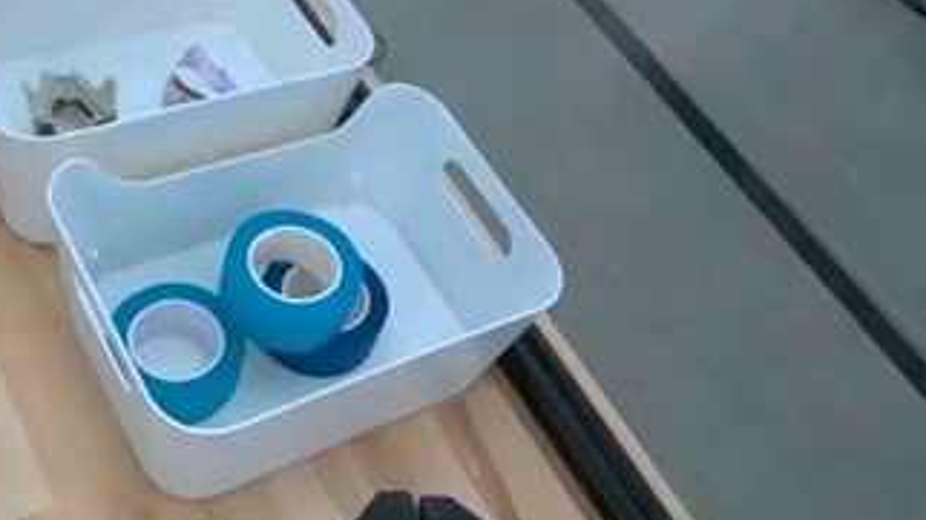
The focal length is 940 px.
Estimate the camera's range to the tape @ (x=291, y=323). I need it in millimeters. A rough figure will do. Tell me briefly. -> The distance from the camera to the tape @ (x=291, y=323) is 404 mm.
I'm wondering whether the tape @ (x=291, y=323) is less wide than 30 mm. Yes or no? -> No.
